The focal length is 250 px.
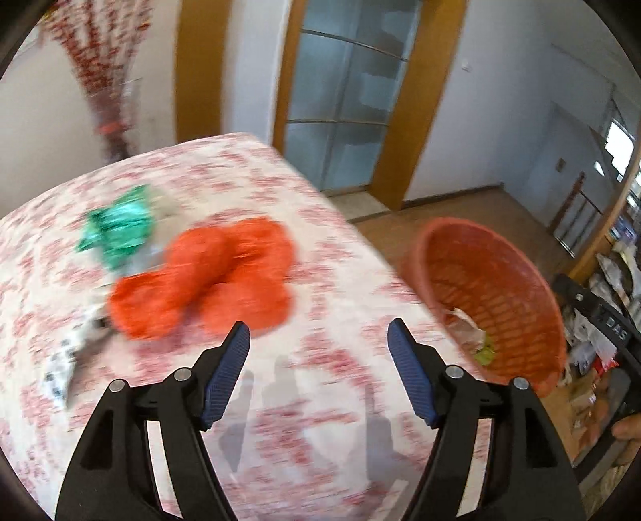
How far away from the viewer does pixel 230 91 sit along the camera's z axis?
642 mm

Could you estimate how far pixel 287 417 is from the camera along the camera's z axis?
0.403 ft

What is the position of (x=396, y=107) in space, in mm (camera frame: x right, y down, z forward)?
(506, -1012, 1354)

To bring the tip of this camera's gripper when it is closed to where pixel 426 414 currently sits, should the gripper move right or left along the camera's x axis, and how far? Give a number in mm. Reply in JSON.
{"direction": "right", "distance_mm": 34}

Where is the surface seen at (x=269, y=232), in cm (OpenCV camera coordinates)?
(-4.3, -2.4, 21.0)

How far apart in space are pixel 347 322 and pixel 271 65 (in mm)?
867

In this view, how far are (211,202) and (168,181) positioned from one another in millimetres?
92

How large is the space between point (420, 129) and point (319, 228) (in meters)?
1.439

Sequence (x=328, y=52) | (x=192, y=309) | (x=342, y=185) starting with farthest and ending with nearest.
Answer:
(x=342, y=185), (x=328, y=52), (x=192, y=309)

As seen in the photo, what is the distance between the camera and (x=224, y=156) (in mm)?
336

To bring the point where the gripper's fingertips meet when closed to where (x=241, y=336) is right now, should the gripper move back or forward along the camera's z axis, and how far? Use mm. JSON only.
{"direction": "back", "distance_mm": 29}

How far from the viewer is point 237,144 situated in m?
0.370

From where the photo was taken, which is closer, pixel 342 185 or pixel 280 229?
pixel 280 229

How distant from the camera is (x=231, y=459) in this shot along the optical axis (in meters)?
0.097

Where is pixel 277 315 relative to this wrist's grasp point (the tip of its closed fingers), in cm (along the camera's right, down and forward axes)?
(-2.9, 0.3, 3.6)

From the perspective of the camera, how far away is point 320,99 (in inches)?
44.33

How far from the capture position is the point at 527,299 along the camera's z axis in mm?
298

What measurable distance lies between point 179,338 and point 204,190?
0.188 metres

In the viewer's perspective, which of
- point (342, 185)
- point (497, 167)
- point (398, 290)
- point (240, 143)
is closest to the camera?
point (398, 290)

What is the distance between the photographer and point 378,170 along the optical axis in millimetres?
1693

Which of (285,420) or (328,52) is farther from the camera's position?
(328,52)

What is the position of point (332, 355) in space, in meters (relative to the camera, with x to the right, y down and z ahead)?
(0.008, 0.063, 0.157)

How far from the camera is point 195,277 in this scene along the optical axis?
14.9cm

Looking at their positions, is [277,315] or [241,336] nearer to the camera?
[241,336]

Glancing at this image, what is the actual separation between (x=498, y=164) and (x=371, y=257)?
10.728 ft

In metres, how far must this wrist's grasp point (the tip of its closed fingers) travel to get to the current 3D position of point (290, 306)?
0.050

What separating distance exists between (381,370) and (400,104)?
1.668m
